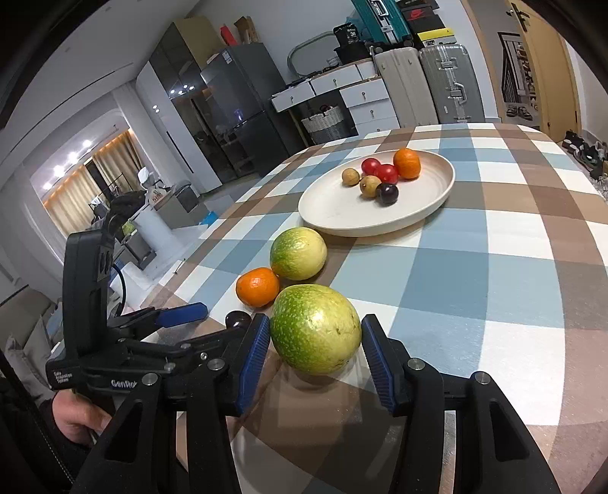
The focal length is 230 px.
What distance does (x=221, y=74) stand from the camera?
1.641 meters

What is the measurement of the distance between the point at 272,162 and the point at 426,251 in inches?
97.41

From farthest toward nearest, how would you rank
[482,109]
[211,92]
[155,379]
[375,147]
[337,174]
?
[211,92]
[482,109]
[375,147]
[337,174]
[155,379]

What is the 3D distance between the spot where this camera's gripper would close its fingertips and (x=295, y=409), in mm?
69

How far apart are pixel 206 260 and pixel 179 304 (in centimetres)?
10.1

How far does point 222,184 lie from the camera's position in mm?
3220

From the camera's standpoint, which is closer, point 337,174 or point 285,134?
point 337,174

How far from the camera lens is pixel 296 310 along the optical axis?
0.111 metres

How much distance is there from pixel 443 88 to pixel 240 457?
74.72 inches

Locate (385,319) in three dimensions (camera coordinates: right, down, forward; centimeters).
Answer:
(5.3, 4.3, 16.6)

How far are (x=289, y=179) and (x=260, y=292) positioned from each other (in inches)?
15.31

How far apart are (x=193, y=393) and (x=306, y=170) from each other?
20.73 inches

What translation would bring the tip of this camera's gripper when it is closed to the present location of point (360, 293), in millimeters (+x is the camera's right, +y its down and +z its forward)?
(38, -10, 66)

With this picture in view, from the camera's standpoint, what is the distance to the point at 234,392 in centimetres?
6.5

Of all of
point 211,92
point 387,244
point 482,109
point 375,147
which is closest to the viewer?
point 387,244

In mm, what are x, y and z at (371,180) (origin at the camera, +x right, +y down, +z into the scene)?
(71, -103, 274)

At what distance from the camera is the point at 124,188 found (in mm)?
3212

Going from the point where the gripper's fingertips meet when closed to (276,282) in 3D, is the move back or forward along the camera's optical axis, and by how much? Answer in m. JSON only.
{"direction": "forward", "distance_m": 0.097}

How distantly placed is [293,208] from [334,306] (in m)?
0.307

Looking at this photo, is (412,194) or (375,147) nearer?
(412,194)

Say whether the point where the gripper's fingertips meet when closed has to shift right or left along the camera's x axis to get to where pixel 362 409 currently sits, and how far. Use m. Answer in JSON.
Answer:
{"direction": "right", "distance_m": 0.029}

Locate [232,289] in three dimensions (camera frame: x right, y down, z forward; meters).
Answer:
(-0.105, 0.034, 0.285)

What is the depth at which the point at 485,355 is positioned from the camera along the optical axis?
0.362ft

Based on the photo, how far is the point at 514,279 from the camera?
133 mm

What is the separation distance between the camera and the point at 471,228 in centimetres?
18.9

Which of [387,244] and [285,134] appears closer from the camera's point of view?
[387,244]

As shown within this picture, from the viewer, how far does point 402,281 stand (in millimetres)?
185
